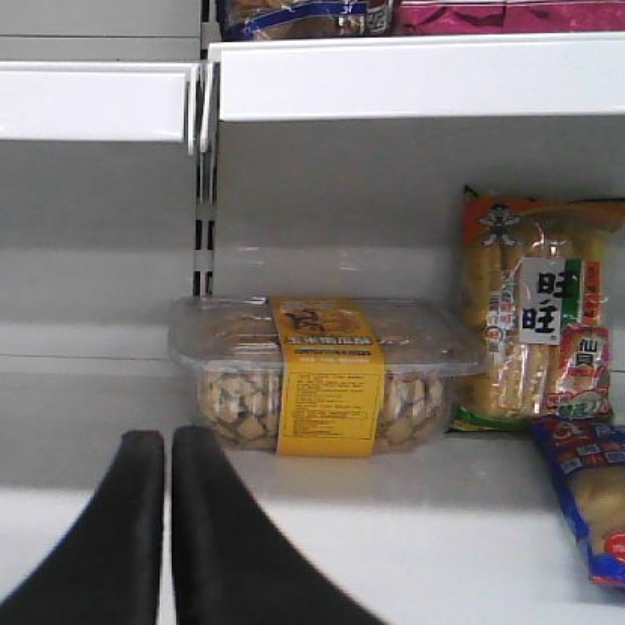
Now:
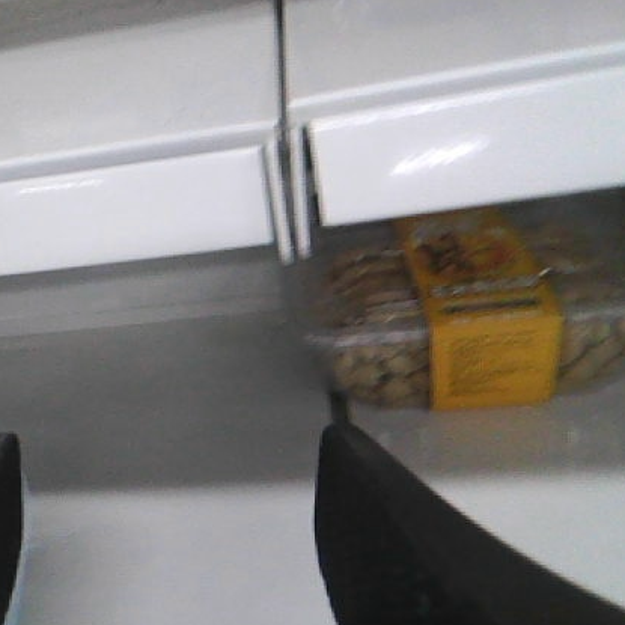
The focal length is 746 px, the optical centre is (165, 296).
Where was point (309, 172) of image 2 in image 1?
[215, 102]
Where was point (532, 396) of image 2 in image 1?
[360, 446]
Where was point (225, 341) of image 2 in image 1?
[110, 389]
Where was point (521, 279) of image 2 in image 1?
[359, 339]
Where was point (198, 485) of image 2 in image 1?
[67, 484]
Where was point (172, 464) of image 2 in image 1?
[46, 468]
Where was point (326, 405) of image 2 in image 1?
hidden
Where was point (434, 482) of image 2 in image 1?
[272, 498]
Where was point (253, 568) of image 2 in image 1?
hidden
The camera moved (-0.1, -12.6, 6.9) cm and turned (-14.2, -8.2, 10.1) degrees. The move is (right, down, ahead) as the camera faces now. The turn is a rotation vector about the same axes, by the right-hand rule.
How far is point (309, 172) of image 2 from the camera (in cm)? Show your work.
In image 1: (215, 102)
Lens distortion: small
Without the rotation = (215, 102) rotated by (14.2, 8.2, -10.1) degrees = (278, -136)
Parallax in y = -136 - 172 = -308 px
Pixels from centre = -136 - 296 = -432 px
Depth = (focal length × move down - pixels from centre × move ahead) / parallax = (746 × (-12.6) - (-432) × 6.9) / (-308) = (-9399.6 - (-2980.8)) / (-308) = -6418.8 / (-308) = 20.8 cm
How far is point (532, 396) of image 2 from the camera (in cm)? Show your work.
In image 1: (360, 446)
Lens distortion: small
Without the rotation = (360, 446) rotated by (14.2, 8.2, -10.1) degrees = (484, 215)
Parallax in y = 215 - 396 = -181 px
Pixels from centre = 215 - 296 = -81 px
Depth = (focal length × move down - pixels from centre × move ahead) / parallax = (746 × (-12.6) - (-81) × 6.9) / (-181) = (-9399.6 - (-558.9)) / (-181) = -8840.7 / (-181) = 48.8 cm
